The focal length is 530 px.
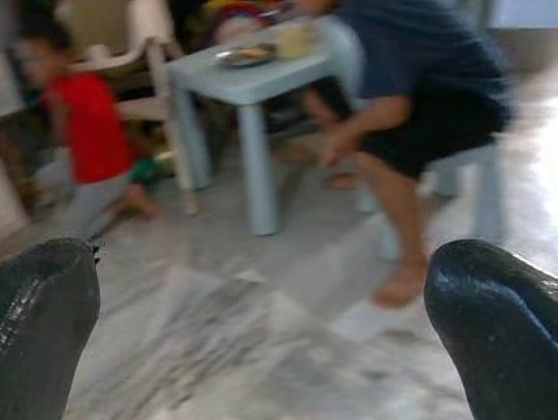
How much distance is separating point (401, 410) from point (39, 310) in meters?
1.051

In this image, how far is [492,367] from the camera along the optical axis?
0.273ft

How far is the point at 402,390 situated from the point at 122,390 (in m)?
0.594

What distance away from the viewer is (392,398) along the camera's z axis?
1041 millimetres

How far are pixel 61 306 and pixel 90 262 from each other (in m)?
0.016

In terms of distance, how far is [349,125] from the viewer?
3.880ft

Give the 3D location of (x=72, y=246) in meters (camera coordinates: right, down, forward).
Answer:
(-0.036, 0.006, 0.088)

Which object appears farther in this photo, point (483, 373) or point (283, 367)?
point (283, 367)

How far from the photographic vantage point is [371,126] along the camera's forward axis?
1127mm

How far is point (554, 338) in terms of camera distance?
0.231 ft

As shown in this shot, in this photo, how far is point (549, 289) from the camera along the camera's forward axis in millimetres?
77

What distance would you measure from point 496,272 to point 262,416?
1.031 m

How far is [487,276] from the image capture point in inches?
3.43

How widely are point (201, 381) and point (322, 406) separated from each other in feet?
0.875

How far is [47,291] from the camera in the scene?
7.2cm

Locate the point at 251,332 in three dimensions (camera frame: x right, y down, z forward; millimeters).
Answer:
(-67, 288, 1234)

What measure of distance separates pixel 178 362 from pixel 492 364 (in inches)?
46.11

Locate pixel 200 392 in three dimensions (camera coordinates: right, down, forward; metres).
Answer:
(-0.168, 0.387, 1.100)

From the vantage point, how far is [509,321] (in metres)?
0.079
